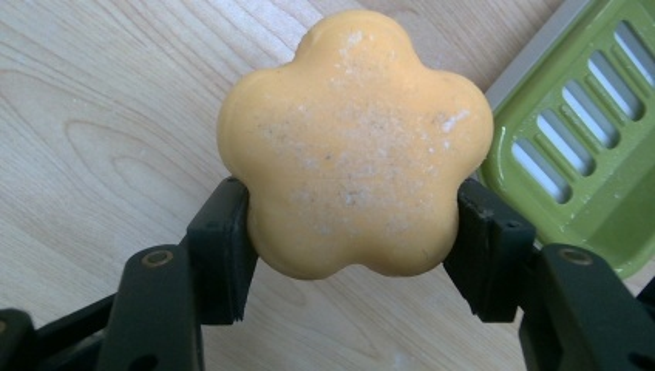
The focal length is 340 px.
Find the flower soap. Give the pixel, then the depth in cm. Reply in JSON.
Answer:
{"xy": [356, 146], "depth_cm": 7.0}

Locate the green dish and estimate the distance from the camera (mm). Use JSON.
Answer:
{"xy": [587, 155], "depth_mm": 160}

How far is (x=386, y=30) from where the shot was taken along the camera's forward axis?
0.069 meters

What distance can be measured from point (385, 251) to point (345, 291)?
92 mm

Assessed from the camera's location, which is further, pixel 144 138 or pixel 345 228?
pixel 144 138

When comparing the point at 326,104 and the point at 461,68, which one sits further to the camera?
the point at 461,68

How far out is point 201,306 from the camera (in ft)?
0.229

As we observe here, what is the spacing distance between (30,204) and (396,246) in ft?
0.490

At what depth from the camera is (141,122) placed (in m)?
0.137

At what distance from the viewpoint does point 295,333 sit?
16.1 centimetres

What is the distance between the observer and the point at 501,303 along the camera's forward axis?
0.240 ft

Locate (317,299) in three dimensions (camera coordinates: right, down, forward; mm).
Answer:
(-4, 54, 159)

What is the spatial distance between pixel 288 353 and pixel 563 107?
173 mm

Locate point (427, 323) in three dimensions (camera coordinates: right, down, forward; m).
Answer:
(0.051, 0.070, 0.170)

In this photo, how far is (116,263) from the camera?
144 mm

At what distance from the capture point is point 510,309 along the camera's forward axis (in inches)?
2.91

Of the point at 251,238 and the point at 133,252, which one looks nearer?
the point at 251,238

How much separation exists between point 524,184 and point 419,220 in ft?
0.350

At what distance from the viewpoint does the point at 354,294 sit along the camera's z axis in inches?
6.37
